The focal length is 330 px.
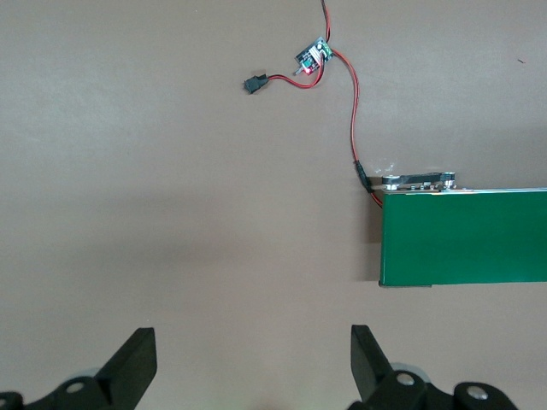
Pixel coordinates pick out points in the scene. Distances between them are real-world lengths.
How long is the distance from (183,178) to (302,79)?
0.843ft

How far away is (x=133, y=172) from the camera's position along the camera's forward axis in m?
0.56

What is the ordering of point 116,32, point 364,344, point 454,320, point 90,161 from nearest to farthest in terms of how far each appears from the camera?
point 364,344 < point 116,32 < point 90,161 < point 454,320

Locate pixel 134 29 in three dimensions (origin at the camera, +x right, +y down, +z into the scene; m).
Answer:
(-0.222, -0.282, 0.515)

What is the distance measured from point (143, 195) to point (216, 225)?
13.7 centimetres

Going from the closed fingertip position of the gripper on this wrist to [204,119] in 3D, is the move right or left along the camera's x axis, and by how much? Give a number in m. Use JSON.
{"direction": "left", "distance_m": 0.107}

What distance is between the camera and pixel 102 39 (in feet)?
1.70

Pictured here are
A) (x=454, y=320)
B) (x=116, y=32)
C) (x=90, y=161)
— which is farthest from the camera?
(x=454, y=320)

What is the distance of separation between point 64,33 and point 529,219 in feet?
2.56

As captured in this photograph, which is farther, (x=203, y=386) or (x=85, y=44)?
(x=203, y=386)

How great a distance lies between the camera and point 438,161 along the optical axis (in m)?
0.55

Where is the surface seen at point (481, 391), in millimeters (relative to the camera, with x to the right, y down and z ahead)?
(59, 53, 95)

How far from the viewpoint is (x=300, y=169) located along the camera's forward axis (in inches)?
22.02

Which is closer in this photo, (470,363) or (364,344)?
(364,344)

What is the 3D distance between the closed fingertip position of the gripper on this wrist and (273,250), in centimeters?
42.6

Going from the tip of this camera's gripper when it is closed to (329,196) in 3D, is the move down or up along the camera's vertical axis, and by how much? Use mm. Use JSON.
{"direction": "up", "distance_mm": 84}

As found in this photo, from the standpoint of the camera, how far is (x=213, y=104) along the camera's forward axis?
0.54m

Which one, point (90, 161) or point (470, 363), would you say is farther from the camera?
point (470, 363)

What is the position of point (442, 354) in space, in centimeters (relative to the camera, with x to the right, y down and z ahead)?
(31.8, 27.8, 62.8)

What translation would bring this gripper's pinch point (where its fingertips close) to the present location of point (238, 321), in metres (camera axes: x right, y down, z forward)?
(-0.060, 0.150, 0.456)

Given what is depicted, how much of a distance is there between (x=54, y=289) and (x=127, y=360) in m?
0.61

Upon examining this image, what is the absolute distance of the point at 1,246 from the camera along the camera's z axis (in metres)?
0.59

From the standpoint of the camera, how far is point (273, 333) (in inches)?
24.58

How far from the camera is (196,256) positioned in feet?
1.95

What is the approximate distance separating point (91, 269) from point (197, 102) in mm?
359

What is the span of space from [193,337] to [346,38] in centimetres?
58.9

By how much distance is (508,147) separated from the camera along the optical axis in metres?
0.55
